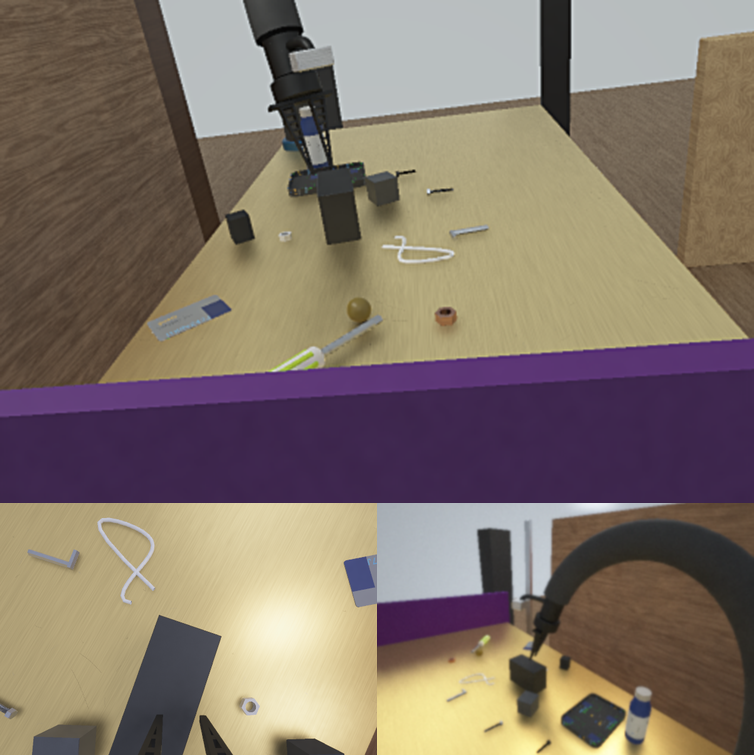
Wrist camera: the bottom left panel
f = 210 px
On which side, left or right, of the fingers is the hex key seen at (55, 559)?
Left.

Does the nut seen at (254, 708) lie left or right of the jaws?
Looks like right.

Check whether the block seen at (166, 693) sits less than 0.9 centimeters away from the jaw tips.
No

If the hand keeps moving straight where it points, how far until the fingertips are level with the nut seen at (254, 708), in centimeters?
That'd be 6.9 centimeters.

